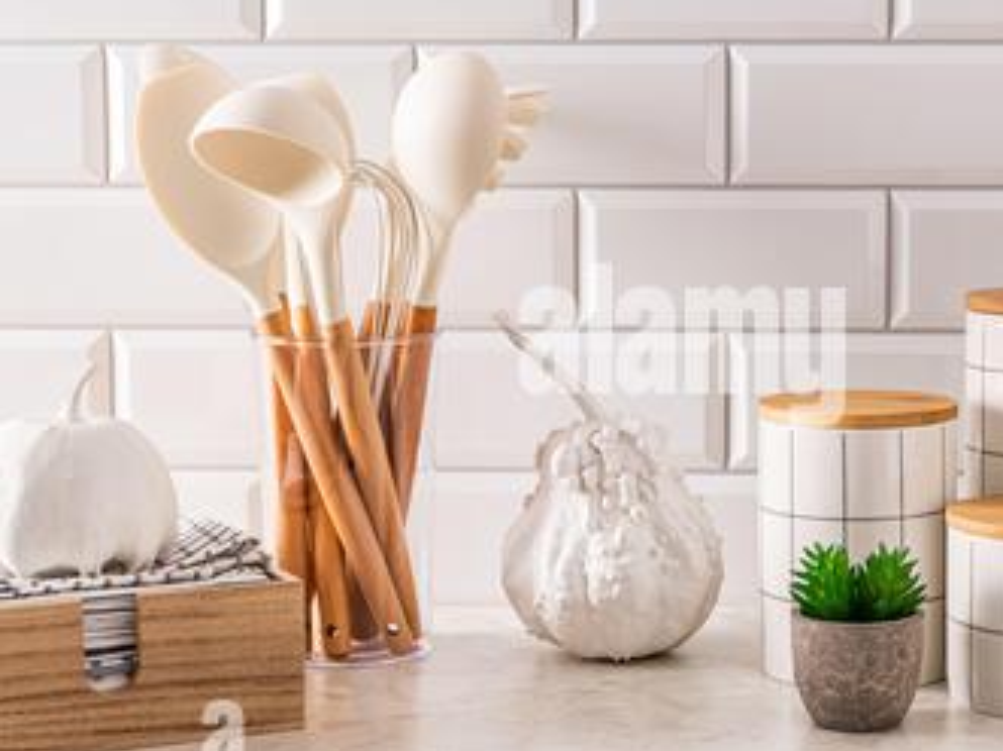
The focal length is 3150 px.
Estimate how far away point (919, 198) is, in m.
1.749
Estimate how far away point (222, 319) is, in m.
1.774
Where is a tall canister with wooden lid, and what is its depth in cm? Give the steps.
Location: (853, 495)
Edges: (792, 679), (877, 392)
Span in the image = sqrt((877 - 792)^2 + (679 - 392)^2) = 299 px
Actual span ≈ 15.0 cm
Distance from the camera = focal length * actual span / span in the image = 3150 * 15.0 / 299 = 158.0 cm
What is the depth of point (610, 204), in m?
1.752
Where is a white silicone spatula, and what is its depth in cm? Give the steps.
Location: (259, 283)
Edges: (149, 52), (404, 652)
Span in the image = sqrt((404 - 149)^2 + (652 - 52)^2) = 652 px
Actual span ≈ 33.0 cm
Distance from the camera = focal length * actual span / span in the image = 3150 * 33.0 / 652 = 159.4 cm
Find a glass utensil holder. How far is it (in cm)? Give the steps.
Location: (349, 486)
Edges: (340, 325), (365, 661)
Span in the image = sqrt((365 - 340)^2 + (661 - 325)^2) = 337 px
Actual span ≈ 17.3 cm
Distance from the camera = focal length * actual span / span in the image = 3150 * 17.3 / 337 = 161.7 cm
